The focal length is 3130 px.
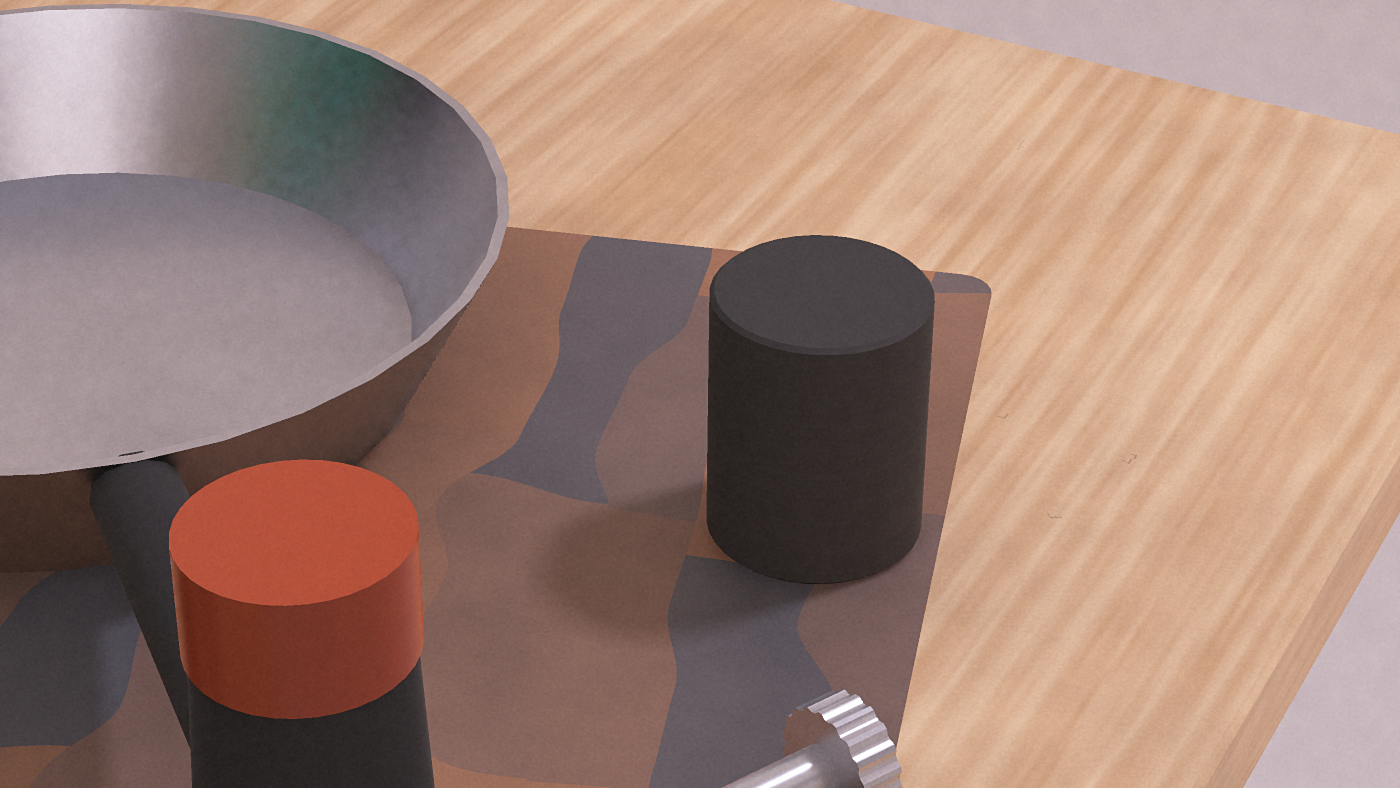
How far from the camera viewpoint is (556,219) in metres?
0.90

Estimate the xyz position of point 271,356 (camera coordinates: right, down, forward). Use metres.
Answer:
(-0.113, -0.010, 0.828)

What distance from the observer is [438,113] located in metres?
0.86

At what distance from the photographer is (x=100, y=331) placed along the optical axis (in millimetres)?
837

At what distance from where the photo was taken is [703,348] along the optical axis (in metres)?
0.84

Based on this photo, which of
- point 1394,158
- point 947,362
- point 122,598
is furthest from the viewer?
point 1394,158

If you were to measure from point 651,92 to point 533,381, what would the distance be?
0.544ft

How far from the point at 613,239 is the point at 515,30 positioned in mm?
135

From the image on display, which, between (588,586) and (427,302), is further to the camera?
(427,302)

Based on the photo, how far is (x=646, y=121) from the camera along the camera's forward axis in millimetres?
947

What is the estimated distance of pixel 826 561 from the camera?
0.75 meters

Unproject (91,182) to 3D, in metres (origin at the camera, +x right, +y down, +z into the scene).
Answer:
(-0.176, -0.061, 0.904)

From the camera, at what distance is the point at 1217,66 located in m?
2.99

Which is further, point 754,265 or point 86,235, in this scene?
point 86,235

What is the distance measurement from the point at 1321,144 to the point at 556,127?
0.23 m

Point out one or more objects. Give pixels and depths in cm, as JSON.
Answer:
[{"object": "cylinder", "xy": [818, 407], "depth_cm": 72.4}]

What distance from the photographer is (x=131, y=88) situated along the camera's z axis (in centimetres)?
90.7

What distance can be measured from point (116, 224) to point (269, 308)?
0.215 feet
